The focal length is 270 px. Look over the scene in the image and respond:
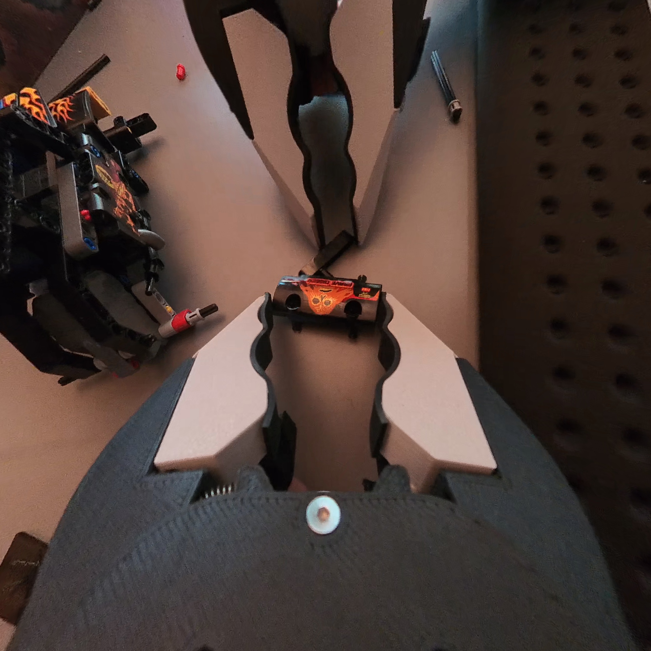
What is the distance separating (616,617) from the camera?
1.62 inches

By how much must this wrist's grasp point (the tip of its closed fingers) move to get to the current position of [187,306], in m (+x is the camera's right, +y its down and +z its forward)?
(-0.085, 0.004, 0.016)

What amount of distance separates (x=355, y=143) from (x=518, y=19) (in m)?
0.162

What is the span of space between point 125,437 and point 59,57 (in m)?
0.372

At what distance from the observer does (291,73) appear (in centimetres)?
11.6

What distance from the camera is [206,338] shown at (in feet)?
0.526

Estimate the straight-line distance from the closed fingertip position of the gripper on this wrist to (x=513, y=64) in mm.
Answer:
183

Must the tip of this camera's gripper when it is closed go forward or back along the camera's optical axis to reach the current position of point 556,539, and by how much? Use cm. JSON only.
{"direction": "back", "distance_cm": 10.2}

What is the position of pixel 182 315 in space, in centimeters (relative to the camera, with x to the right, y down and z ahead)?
(-8.0, -0.5, 15.3)

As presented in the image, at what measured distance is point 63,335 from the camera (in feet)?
0.378

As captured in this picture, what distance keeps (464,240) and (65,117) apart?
0.222 m

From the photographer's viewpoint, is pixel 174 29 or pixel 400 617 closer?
pixel 400 617

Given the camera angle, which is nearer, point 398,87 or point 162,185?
point 398,87

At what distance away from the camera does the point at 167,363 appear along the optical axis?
15.9cm

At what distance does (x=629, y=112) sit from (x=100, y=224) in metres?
0.276

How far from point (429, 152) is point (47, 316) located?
22.2 cm

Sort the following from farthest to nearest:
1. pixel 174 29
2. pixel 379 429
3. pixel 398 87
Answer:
pixel 174 29, pixel 398 87, pixel 379 429

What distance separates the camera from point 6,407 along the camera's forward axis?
6.35 inches

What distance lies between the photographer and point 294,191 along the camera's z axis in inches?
5.47

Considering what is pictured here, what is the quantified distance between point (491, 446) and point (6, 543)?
0.765 ft

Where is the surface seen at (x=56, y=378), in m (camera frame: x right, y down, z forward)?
(-0.161, 0.032, 0.163)

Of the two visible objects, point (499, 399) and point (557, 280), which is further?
point (557, 280)

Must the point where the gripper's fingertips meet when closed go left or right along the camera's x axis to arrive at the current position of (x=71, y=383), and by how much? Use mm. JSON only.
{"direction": "left", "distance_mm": 150}

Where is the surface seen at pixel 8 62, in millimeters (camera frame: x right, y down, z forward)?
(-255, -211, 219)

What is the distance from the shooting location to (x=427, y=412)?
7.2 centimetres

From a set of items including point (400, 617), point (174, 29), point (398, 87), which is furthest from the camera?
point (174, 29)

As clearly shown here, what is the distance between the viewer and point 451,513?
0.162 ft
